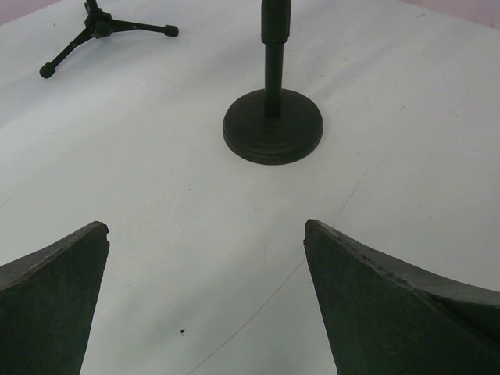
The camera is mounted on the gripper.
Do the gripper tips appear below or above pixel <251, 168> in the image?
below

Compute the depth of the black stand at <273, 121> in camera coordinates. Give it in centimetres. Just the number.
36.6

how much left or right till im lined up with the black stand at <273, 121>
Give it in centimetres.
right by 7.3

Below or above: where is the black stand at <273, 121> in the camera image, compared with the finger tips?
above

